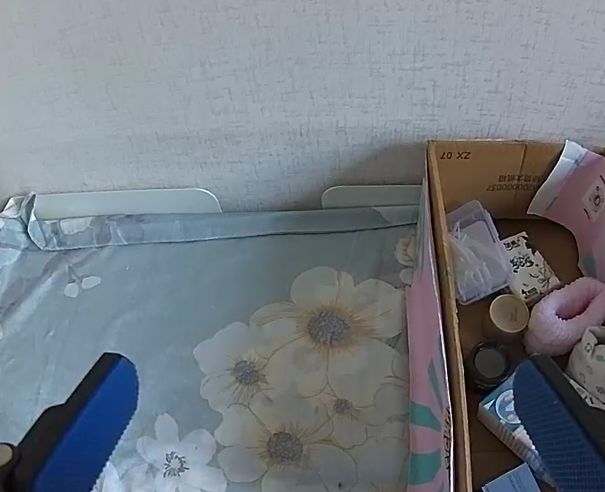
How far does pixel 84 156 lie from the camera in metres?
0.396

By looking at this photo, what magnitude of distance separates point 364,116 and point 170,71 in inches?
6.26

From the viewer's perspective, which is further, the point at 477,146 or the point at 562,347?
the point at 477,146

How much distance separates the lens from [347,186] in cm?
40.4

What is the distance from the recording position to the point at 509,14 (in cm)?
25.5

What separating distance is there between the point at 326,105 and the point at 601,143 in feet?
0.825

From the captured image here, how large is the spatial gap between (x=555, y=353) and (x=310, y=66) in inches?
11.33

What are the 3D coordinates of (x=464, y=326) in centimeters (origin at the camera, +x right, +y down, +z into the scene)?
(12.9, 6.6, 33.6)

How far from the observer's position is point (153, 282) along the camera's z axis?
1.348ft

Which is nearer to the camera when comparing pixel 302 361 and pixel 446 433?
pixel 446 433

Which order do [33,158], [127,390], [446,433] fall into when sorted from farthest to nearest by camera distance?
1. [33,158]
2. [446,433]
3. [127,390]

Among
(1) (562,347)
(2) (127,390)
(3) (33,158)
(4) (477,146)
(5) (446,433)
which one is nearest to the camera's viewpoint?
(2) (127,390)

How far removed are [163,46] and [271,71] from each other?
0.284 ft

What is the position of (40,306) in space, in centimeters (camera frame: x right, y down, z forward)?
(-27.3, 6.5, 40.2)

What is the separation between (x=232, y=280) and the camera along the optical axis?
404 mm

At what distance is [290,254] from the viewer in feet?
1.358

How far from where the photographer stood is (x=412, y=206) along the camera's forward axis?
0.408m

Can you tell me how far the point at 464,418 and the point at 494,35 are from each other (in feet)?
0.835

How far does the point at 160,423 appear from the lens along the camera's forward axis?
1.054 ft

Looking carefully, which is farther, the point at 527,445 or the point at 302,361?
the point at 302,361

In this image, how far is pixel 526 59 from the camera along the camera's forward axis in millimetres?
280

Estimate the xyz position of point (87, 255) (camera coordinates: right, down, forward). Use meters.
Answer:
(-0.232, 0.012, 0.439)

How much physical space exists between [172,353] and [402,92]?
0.285 m
